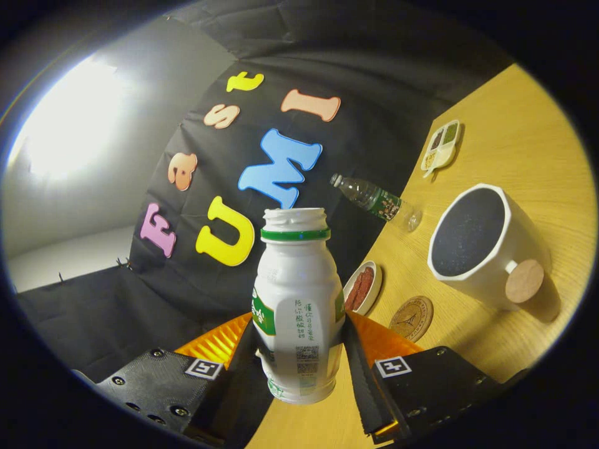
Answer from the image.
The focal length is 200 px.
Distance from camera to the point at (237, 153) minus distance to the point at (317, 352): what is it?
652 mm

depth from camera for the point at (335, 135)
668 mm

The point at (237, 153) to the point at (161, 320), how far?
992 mm

Using depth, how far is the point at (149, 310) from the point at (335, 135)?
1279 mm

Work out which of the point at (161, 320) and the point at (406, 360) is closer to the camera.
the point at (406, 360)

